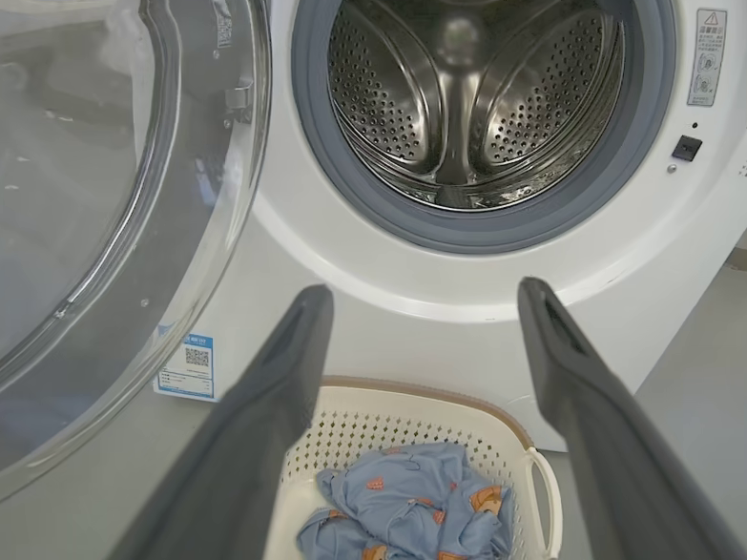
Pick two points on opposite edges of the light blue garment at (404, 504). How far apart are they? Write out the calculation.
Physical size ≈ 18.0 cm
Opposite edges: (332, 504), (511, 504)
Size in the image = 511 - 332 = 179 px
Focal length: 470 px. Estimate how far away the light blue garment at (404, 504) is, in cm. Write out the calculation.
Distance = focal length × physical size / size in the image = 470 × 18.0 / 179 = 47.3 cm
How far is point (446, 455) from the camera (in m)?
0.51
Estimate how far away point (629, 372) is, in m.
0.54
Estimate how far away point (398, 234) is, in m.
0.46
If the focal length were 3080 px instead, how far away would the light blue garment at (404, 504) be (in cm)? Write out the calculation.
Distance = focal length × physical size / size in the image = 3080 × 18.0 / 179 = 309.7 cm
